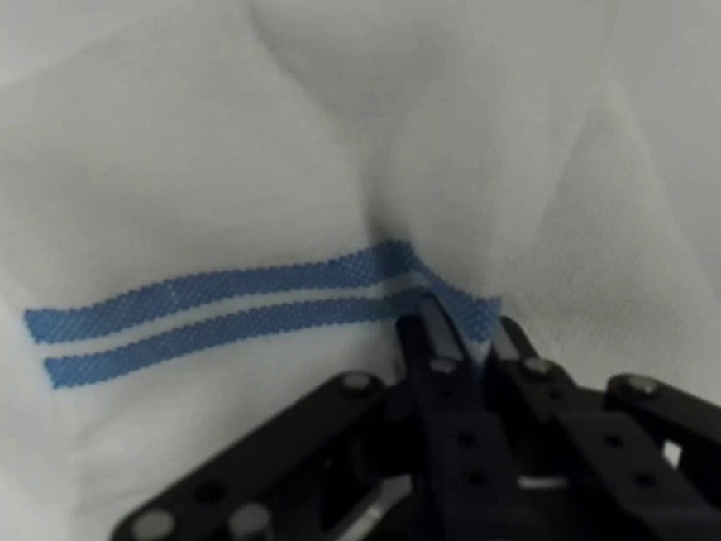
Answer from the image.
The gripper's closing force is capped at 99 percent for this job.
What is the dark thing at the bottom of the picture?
It is a black robotic gripper with jointed metal parts.

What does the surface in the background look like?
A plain, pale whitish surface

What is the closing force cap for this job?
The closing force is capped at 99 percent.

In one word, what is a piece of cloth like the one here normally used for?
Wiping

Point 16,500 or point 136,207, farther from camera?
point 16,500

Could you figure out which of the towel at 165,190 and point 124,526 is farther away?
towel at 165,190

